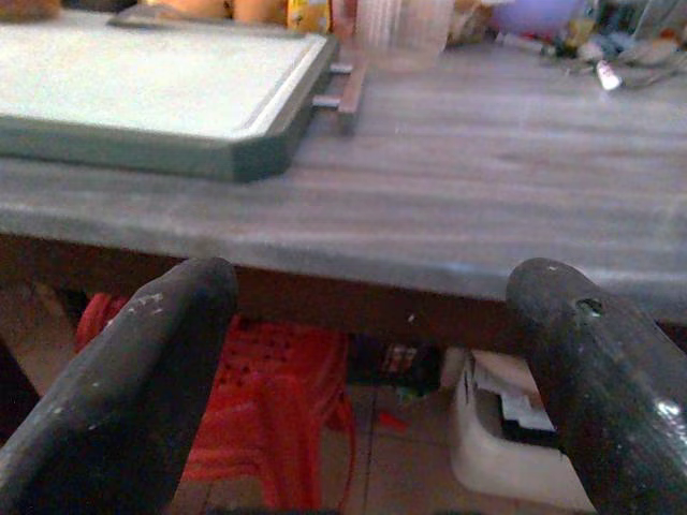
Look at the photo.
<question>Is pixel (370, 447) further away from the camera than pixel (618, 134)?
a: No b: Yes</question>
<answer>b: Yes</answer>
<question>Is pixel (461, 127) further away from the camera than pixel (429, 421)?
a: No b: Yes</question>
<answer>a: No</answer>
<question>Is pixel (222, 452) further away from the camera than pixel (351, 469)?
a: Yes b: No</question>
<answer>b: No</answer>
<question>how far pixel (461, 127) from pixel (429, 421)
a: 20.8 inches b: 30.2 inches c: 63.3 inches d: 43.7 inches</question>
<answer>b: 30.2 inches</answer>
<question>I'd like the distance from the camera to pixel (311, 471).
a: 13.6 inches b: 20.7 inches</question>
<answer>b: 20.7 inches</answer>
